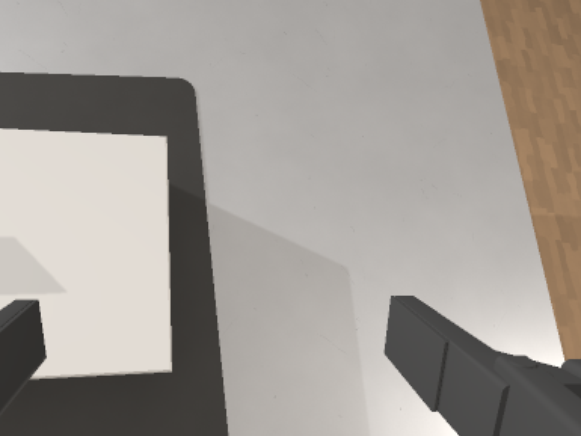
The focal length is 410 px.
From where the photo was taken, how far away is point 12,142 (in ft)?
0.566

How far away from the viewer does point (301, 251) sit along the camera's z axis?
0.255 metres

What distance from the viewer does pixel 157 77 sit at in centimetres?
26.6

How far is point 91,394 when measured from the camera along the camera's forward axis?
18.6 cm

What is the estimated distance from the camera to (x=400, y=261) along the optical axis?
27.5 centimetres

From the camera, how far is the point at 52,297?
154 mm

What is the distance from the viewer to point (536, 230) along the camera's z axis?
129.0 centimetres

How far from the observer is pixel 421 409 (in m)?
0.243

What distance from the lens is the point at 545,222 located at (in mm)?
1310

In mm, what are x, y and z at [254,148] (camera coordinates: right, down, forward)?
(-26, -43, 271)
